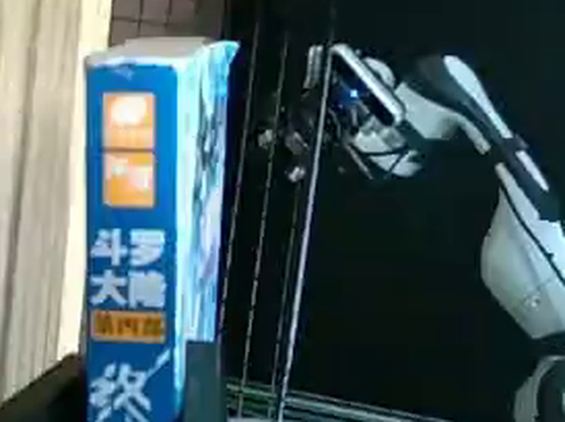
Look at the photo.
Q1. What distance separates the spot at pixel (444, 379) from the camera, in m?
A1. 1.55

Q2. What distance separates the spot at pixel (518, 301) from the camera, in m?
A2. 1.00

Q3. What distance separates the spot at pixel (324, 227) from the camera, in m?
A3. 1.47

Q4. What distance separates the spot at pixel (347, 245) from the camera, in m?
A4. 1.48

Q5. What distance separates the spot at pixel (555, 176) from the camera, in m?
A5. 1.43

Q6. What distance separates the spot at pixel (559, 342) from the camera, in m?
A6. 0.98

